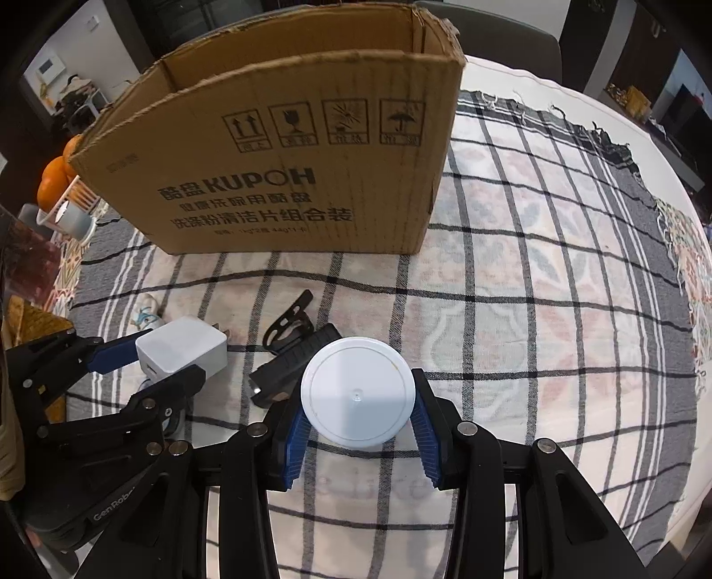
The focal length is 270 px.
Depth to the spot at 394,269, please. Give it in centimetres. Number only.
20.3
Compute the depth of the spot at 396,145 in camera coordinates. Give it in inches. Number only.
4.0
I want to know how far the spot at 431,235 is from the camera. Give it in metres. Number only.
0.209
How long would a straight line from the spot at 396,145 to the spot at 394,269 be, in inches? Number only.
4.3
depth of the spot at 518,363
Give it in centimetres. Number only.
17.6
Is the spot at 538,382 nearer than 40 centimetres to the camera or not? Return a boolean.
True
